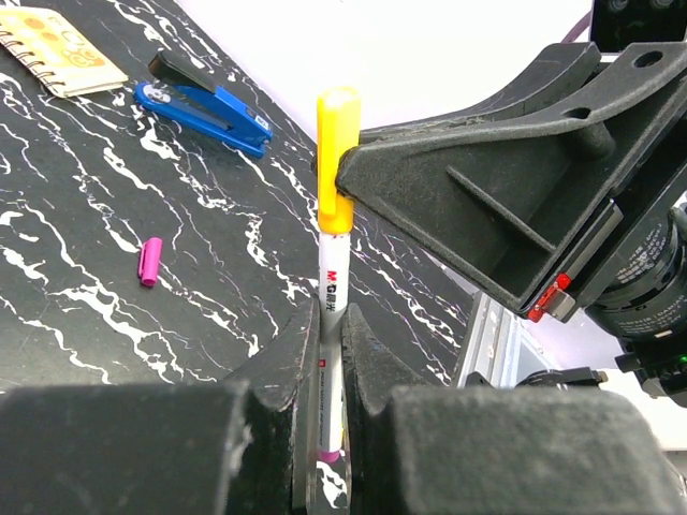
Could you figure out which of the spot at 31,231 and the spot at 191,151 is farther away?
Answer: Looking at the spot at 31,231 and the spot at 191,151, the one further back is the spot at 191,151.
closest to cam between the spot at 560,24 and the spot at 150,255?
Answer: Comparing the spot at 560,24 with the spot at 150,255, the nearer to the camera is the spot at 150,255.
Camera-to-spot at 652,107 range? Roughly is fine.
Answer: Seen from the camera, the spot at 652,107 lies at a depth of 14 centimetres.
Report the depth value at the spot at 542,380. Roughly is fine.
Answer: The distance from the camera to the spot at 542,380 is 38 centimetres.
